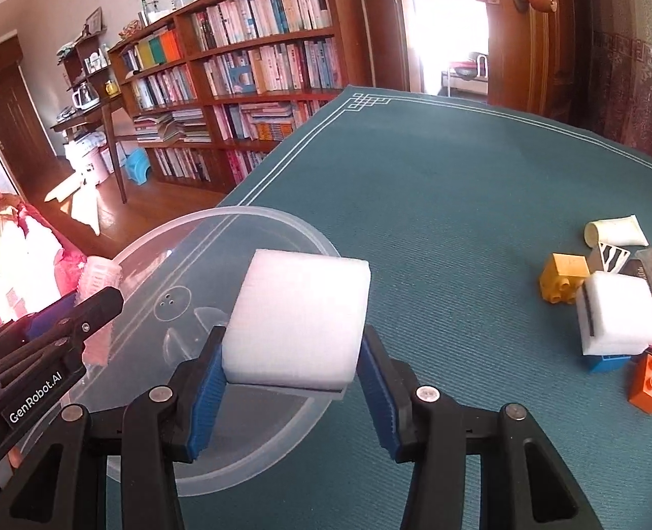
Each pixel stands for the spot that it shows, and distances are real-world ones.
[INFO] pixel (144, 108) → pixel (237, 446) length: 84.3 in
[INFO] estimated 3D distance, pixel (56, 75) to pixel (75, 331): 164.9 in
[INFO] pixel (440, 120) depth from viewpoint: 15.8 in
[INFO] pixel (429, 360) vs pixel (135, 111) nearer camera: pixel (429, 360)
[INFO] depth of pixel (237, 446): 5.9 in
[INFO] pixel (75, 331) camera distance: 4.6 in
